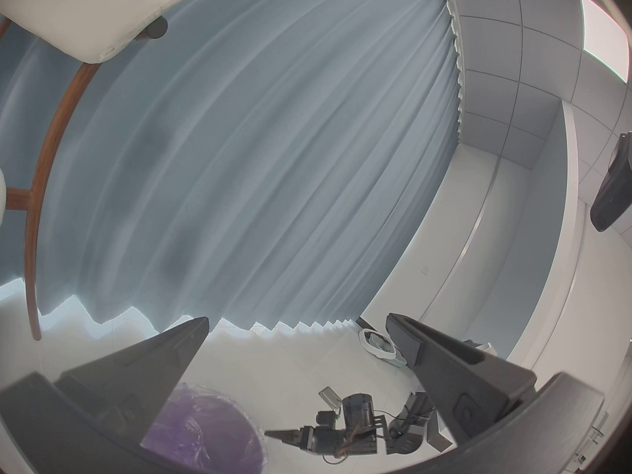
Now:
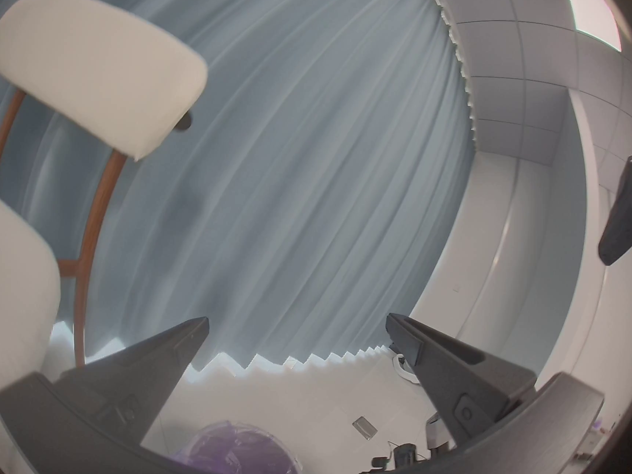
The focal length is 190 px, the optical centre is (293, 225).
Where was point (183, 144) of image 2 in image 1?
[156, 77]
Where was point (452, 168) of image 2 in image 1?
[434, 152]
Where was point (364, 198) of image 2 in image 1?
[344, 162]
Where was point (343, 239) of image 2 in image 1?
[318, 202]
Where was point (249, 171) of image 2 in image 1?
[225, 113]
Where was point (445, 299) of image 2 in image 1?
[413, 279]
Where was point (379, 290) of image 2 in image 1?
[351, 262]
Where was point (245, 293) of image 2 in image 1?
[210, 246]
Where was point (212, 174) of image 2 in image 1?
[183, 109]
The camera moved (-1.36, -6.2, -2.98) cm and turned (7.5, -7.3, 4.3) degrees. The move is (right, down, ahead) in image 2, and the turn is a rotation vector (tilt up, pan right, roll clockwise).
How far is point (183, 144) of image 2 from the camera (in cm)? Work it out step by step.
In image 1: (156, 77)
Lens distortion: too large to triangulate
Estimated depth ≈ 38.5 cm
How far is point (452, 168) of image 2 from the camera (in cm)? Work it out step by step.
In image 1: (434, 152)
Lens distortion: too large to triangulate
Estimated depth ≈ 118.2 cm
